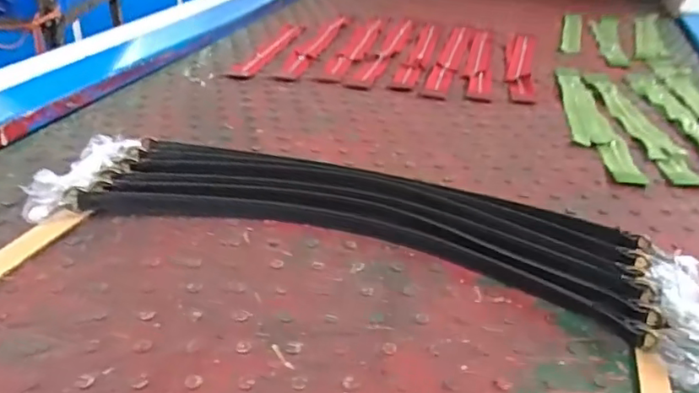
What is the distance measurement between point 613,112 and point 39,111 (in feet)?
2.336

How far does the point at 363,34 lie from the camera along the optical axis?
1031mm

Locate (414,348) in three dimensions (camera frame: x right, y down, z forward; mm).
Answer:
(43, 99, 381)

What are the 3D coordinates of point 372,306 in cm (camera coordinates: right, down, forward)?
(1.6, 7.8, 41.4)

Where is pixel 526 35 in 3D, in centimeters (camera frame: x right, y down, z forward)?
(33.0, -30.0, 109.0)

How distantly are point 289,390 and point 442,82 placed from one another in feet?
1.949

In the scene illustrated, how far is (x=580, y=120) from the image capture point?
730 millimetres

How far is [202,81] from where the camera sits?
0.802 m

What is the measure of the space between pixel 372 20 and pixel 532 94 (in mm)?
417

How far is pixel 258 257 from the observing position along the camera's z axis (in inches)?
18.02

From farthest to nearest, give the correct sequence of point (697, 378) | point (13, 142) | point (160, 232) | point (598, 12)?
point (598, 12) → point (13, 142) → point (160, 232) → point (697, 378)

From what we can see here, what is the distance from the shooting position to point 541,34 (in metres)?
1.110

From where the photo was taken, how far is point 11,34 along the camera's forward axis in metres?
1.260

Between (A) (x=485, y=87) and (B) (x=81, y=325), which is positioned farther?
(A) (x=485, y=87)

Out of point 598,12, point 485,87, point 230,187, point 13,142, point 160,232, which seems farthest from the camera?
point 598,12

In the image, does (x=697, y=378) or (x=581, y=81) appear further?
(x=581, y=81)

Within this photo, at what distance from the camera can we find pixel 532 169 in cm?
61.5

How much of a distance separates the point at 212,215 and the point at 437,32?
70.5cm

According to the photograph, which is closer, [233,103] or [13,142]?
[13,142]

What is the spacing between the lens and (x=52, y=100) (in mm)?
685

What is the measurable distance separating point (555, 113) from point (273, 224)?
1.476 feet

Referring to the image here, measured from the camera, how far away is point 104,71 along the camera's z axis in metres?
0.768

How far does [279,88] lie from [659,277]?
1.726 ft
